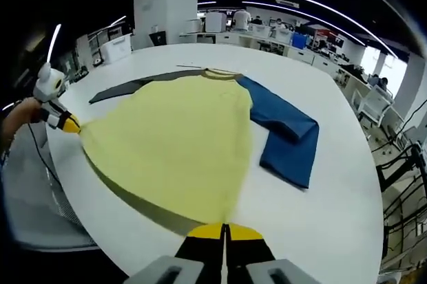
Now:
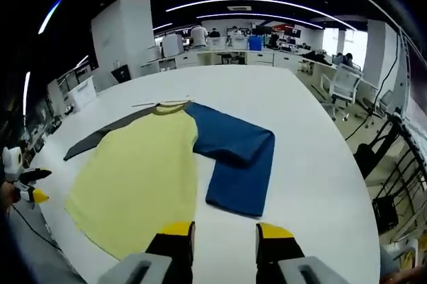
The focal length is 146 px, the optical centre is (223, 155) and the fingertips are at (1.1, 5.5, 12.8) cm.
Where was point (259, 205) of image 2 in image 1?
[306, 179]
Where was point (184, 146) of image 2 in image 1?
[240, 110]
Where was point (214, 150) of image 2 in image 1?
[270, 120]
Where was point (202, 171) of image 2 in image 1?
[256, 137]
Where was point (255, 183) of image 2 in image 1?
[303, 160]
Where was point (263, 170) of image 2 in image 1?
[309, 152]
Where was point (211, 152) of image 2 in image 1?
[266, 122]
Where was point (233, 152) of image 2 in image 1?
[288, 127]
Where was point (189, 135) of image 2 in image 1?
[244, 102]
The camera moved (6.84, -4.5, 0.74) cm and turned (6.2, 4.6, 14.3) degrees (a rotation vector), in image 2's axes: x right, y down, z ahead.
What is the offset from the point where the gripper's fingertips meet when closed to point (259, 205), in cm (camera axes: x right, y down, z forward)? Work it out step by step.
In image 1: (306, 179)
Lens distortion: too large to triangulate
Depth: about 19.7 cm
Right of the camera: about 5.3 cm
Down from the camera: about 7.2 cm
From the fingertips = (right, down, depth) - fingertips = (5.3, 7.2, 19.7) - (1.1, 5.5, 12.8) = (4.2, 1.7, 6.9) cm
Between the fingers? no
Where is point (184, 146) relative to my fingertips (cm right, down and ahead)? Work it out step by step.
In image 1: (240, 110)
Lens distortion: small
Corrected for the turn = (240, 110) rotated by (-6.2, -4.6, -14.3) degrees = (219, 126)
Parallax in x = 219 - 184 = 35 px
Pixels from centre = 219 - 223 = -4 px
Depth = (focal length * move right - pixels from centre * move ahead) / parallax = (146 * 6.84 - (-4) * 0.74) / 35 = (998.64 - (-2.96)) / 35 = 1001.6 / 35 = 28.6 cm
Right of the camera: about -7.8 cm
Down from the camera: about -1.8 cm
From the fingertips = (right, down, depth) - fingertips = (-7.8, -1.8, 28.6) - (1.1, 5.5, 12.8) = (-8.9, -7.3, 15.8) cm
Between the fingers? no
